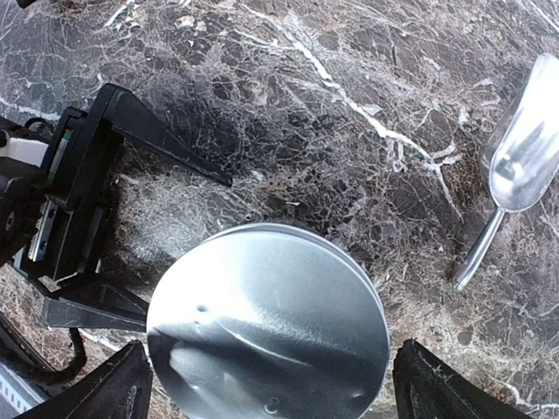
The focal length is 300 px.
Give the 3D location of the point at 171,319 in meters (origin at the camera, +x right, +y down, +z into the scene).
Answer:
(-0.034, 0.037, 0.093)

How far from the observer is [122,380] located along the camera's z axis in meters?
0.07

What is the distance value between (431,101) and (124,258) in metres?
0.25

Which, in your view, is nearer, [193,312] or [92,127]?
[193,312]

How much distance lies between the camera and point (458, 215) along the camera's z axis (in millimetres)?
187

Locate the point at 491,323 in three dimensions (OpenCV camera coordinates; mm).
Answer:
(179, 92, 186)

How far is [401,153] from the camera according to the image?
189 mm

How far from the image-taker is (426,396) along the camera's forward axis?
71mm

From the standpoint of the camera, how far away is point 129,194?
7.85 inches

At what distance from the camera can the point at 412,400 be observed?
0.258 ft

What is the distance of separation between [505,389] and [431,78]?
284mm

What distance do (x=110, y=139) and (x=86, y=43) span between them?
0.14m

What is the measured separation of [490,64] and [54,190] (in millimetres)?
320

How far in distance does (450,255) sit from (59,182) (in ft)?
0.82

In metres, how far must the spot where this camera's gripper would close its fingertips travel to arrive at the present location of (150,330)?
0.04

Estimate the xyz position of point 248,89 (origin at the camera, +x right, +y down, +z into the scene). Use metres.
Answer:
(-0.016, -0.082, 0.194)

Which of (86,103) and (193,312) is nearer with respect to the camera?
(193,312)

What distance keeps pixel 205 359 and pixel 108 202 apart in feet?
0.52

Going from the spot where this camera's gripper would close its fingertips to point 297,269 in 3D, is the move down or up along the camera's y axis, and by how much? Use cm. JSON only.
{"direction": "up", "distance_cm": 3.4}

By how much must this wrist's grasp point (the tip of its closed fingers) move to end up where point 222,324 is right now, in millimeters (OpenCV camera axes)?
(-16, -15, -3)

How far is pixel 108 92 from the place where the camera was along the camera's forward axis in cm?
12.9

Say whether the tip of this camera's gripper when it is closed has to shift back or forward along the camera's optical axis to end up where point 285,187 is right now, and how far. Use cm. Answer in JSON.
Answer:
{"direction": "forward", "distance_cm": 10.0}

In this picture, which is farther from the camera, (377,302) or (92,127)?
(92,127)

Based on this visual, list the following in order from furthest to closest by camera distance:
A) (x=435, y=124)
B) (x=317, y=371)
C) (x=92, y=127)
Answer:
(x=435, y=124) > (x=92, y=127) > (x=317, y=371)

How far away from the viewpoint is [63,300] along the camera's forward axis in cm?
13.1

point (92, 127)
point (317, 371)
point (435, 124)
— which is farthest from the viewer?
point (435, 124)

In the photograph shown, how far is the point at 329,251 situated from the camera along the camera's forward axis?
90mm
